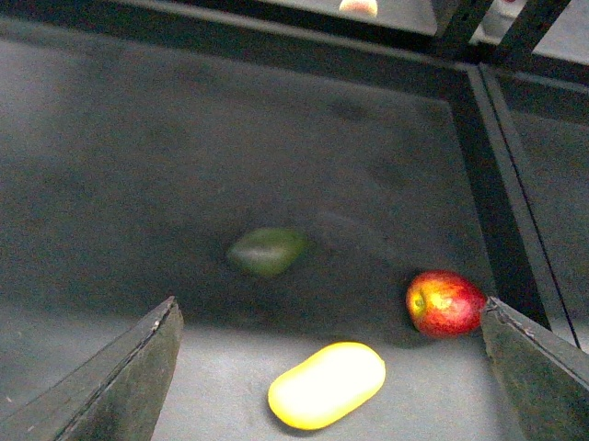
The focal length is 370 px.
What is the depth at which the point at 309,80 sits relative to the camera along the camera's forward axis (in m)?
0.647

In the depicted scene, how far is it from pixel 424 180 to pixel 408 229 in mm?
102

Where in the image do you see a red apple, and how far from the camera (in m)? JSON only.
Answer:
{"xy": [444, 304], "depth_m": 0.382}

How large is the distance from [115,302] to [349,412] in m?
0.270

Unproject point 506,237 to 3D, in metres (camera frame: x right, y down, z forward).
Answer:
(0.279, 0.016, 0.480)

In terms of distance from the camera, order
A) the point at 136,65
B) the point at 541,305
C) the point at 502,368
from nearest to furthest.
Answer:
1. the point at 502,368
2. the point at 541,305
3. the point at 136,65

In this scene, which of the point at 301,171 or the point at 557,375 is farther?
the point at 301,171

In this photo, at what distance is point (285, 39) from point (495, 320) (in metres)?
0.622

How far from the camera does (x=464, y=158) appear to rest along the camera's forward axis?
0.599 metres

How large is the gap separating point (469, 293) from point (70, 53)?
68.6 centimetres

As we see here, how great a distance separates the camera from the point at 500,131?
0.567 m

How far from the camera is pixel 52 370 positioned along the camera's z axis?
13.70 inches

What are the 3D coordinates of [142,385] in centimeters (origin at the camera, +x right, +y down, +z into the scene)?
(-3.3, 3.4, 7.8)

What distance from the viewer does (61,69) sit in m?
0.569

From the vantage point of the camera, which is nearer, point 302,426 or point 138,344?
point 138,344

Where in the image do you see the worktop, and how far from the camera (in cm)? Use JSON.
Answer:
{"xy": [137, 138], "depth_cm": 52.0}

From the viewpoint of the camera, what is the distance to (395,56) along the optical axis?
625 mm

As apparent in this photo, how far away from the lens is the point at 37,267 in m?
0.399

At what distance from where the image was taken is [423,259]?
0.479 meters
